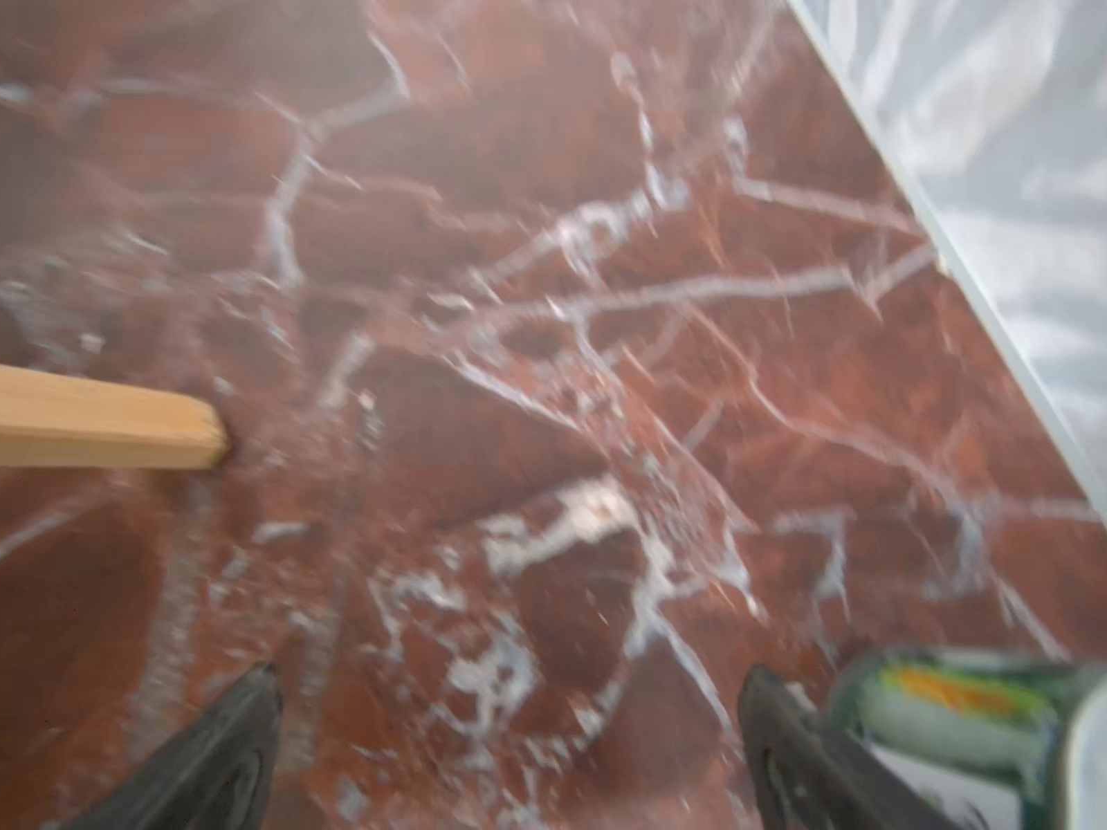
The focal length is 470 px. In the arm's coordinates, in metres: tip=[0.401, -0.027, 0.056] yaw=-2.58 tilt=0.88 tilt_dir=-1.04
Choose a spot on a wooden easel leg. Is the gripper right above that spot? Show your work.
Wooden easel leg: pixel (37, 417)
Where the gripper would land: (502, 669)
Gap right in the picture ≈ -0.112 m
Gap up in the picture ≈ 0.051 m
Picture right, in the arm's axes = (cos(yaw), sin(yaw)) = (cos(-2.58), sin(-2.58)) = (-0.846, -0.533)
Picture up, in the arm's axes = (-sin(yaw), cos(yaw)) = (0.533, -0.846)
Move = gap right × picture right + gap up × picture up = -0.112 × (-0.846, -0.533) + 0.051 × (0.533, -0.846) = (0.122, 0.017) m
New position = tip + move = (0.401, -0.027) + (0.122, 0.017) = (0.523, -0.010) m
Distance to move = √(0.122² + 0.017²) = 0.123 m
Lined up (within 0.02 m)? 0.123 ≥ 0.02, so no
